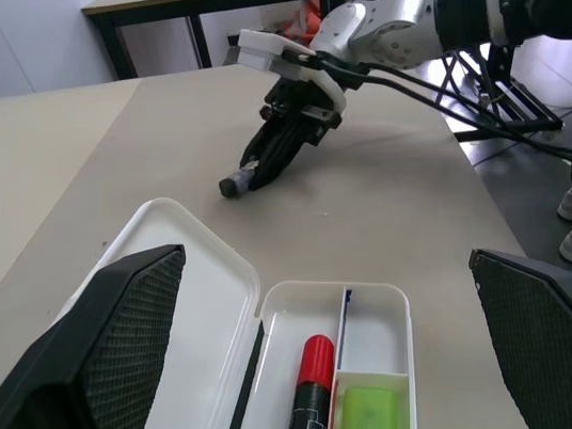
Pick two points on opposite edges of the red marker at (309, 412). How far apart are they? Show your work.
Actual size ≈ 1.7 cm
Edges: (292, 410), (329, 415)
Size in the image = √((329 - 292)² + (415 - 410)²) = 37 px
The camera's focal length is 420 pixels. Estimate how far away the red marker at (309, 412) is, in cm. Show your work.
Distance from the camera = focal length × actual size / size in the image = 420 × 1.7 / 37 = 19.3 cm
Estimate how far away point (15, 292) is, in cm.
31.9
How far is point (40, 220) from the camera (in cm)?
39.6
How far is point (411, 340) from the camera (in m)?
0.222
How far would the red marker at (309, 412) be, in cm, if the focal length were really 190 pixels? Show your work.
Distance from the camera = focal length × actual size / size in the image = 190 × 1.7 / 37 = 8.7 cm
